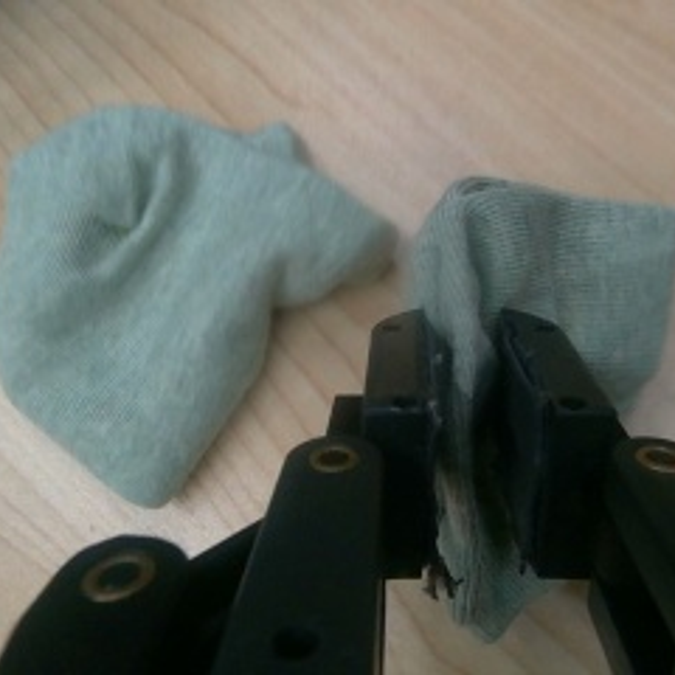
The soft grey-green sock seen at (181, 232) is how far from the camera, in cm?
Answer:
13.5
Not the length, the width: how wide is the soft grey-green sock seen at (181, 232), in cm?
Answer:
9.0
